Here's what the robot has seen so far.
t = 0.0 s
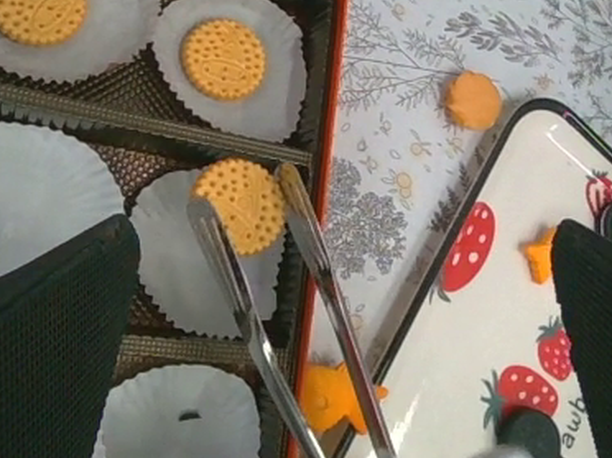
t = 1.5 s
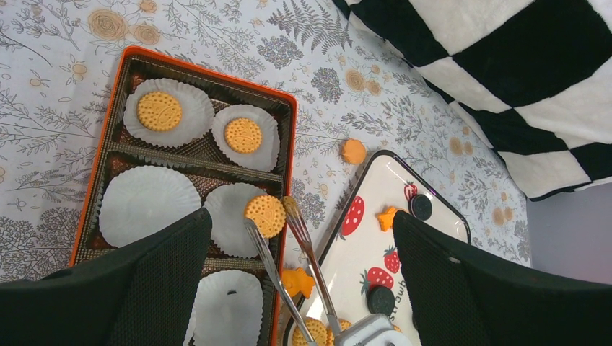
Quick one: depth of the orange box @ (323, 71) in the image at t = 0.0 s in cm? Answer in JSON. {"answer_cm": 39.9}
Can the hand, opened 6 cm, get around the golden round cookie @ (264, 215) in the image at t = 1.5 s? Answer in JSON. {"answer": true}
